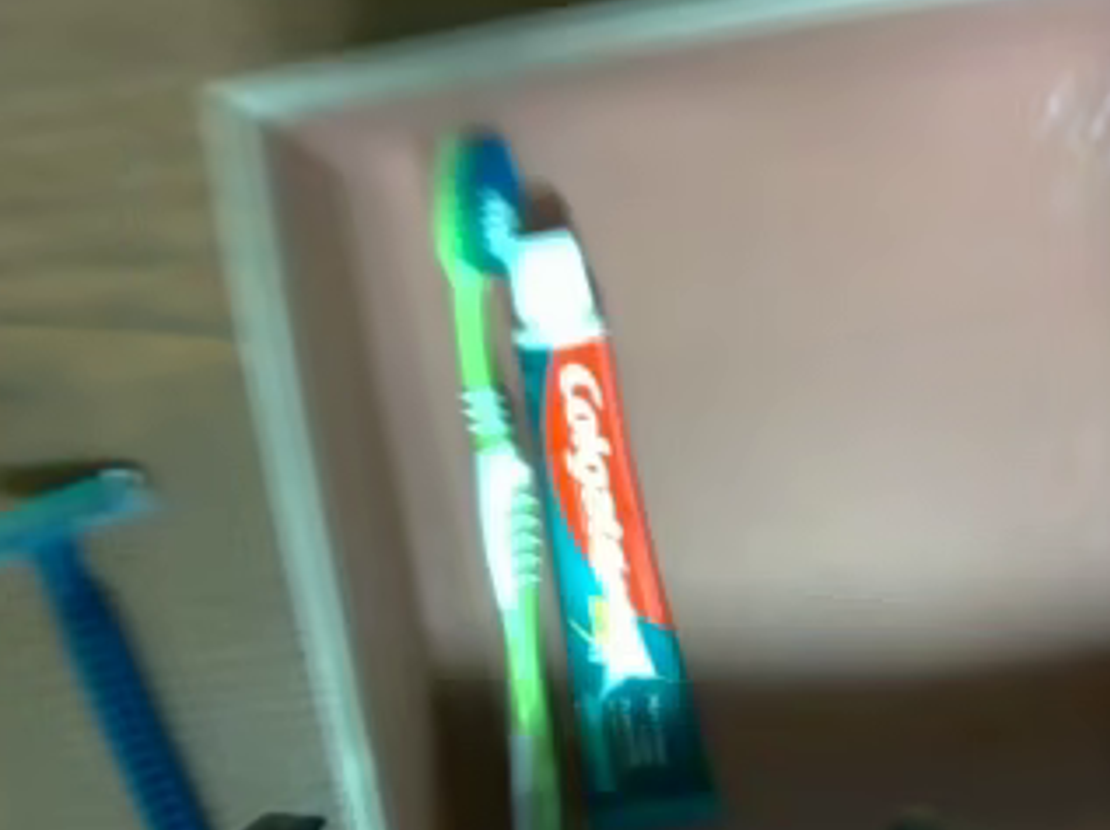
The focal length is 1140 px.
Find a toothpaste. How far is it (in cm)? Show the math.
Pixel: (649, 782)
Opposite edges: (526, 239), (657, 827)
Apparent size = √((657 - 526)² + (827 - 239)²) = 602 px
Physical size ≈ 14.9 cm
Depth = focal length · physical size / apparent size = 1140 · 14.9 / 602 = 28.2 cm
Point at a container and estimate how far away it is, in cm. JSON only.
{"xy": [1006, 187], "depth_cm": 27.0}
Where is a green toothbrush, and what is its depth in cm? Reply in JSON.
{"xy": [477, 183], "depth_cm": 25.4}
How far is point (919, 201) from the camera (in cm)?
27.0
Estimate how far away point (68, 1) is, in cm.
26.5
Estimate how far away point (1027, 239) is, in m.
0.27
